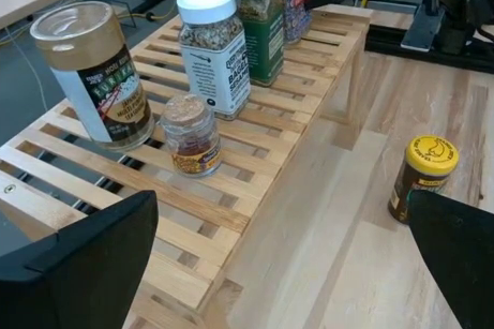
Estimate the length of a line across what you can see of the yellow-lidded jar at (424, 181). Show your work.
Real size: about 4.6 cm
Opposite edges: (401, 167), (439, 191)
Apparent size = sqrt((439 - 401)^2 + (191 - 167)^2) = 45 px
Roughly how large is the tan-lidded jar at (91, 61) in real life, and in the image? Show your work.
Real size: about 12.2 cm
Opposite edges: (64, 6), (134, 147)
Apparent size = sqrt((134 - 64)^2 + (147 - 6)^2) = 157 px
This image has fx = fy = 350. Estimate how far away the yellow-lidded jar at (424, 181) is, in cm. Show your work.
Distance = focal length * real size / apparent size = 350 * 4.6 / 45 = 35.8 cm
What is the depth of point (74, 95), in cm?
26.3
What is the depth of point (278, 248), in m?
0.43
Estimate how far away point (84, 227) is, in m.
0.08
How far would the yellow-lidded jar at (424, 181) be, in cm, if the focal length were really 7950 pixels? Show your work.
Distance = focal length * real size / apparent size = 7950 * 4.6 / 45 = 812.7 cm
